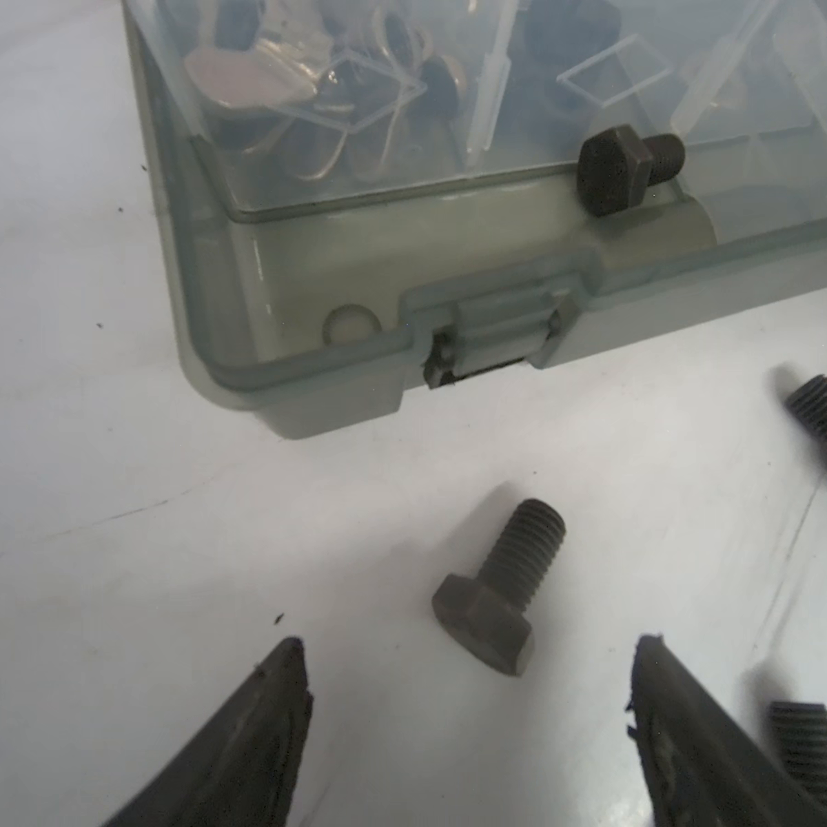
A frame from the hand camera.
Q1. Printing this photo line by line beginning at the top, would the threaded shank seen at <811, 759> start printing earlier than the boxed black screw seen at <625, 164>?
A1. no

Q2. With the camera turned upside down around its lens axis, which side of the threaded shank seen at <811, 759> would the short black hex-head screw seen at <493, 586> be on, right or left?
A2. right

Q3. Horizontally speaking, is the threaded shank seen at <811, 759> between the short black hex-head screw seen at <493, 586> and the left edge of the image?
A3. no

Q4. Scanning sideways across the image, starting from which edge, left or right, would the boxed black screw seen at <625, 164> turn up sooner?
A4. right

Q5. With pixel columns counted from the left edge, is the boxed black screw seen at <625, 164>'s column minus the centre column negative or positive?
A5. positive

